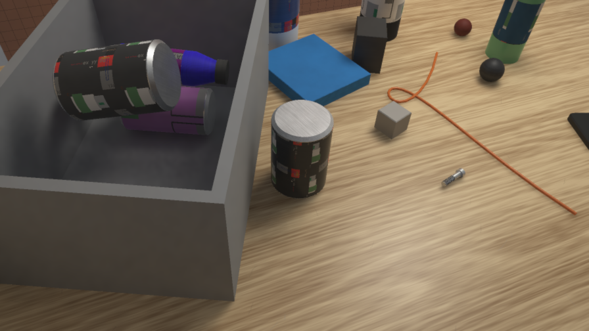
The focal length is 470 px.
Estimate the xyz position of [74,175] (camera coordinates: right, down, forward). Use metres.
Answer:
(-0.288, 0.013, 0.620)

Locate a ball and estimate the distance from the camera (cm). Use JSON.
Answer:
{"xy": [492, 69], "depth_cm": 77.8}

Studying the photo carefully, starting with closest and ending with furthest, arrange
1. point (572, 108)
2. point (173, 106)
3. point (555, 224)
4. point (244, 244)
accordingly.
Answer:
1. point (173, 106)
2. point (244, 244)
3. point (555, 224)
4. point (572, 108)

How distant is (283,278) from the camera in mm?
534

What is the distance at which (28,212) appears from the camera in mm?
413

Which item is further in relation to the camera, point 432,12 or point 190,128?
point 432,12

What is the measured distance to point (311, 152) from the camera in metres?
0.55

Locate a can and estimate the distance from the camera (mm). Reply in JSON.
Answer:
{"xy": [300, 148], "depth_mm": 541}

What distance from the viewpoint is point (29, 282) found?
0.51 meters

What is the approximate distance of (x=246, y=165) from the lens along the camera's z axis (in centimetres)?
52.9

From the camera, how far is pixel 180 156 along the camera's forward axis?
2.138 ft

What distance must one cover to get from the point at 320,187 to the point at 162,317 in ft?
0.81

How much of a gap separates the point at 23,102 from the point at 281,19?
425 mm

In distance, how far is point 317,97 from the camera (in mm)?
722

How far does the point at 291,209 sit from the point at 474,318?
9.61 inches

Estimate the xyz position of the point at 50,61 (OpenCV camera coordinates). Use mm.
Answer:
(-292, -125, 568)

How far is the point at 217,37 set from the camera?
69.6 cm

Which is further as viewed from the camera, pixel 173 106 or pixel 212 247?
pixel 173 106

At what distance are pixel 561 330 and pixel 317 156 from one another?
323 mm
